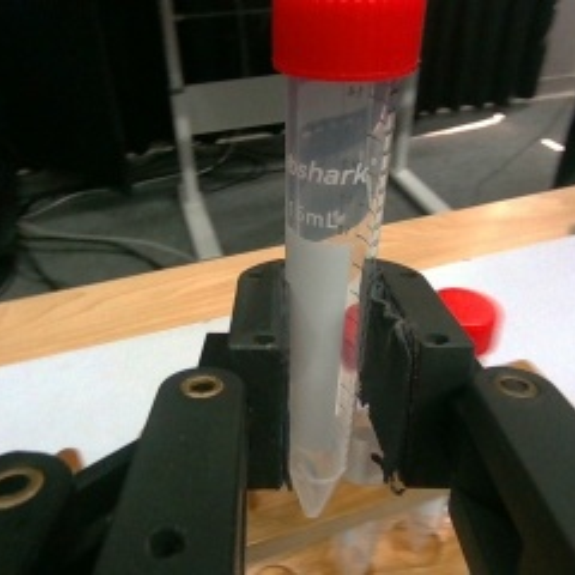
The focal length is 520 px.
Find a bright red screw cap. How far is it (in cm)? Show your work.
Location: (346, 41)
Edges: (274, 40), (420, 40)
Size in pixels = 420 - 274 = 146 px
True size ≈ 1.9 cm
Distance = focal length * true size / size in pixels = 520 * 1.9 / 146 = 6.8 cm
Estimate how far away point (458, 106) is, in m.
2.328
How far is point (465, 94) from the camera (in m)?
2.306
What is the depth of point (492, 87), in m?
2.324
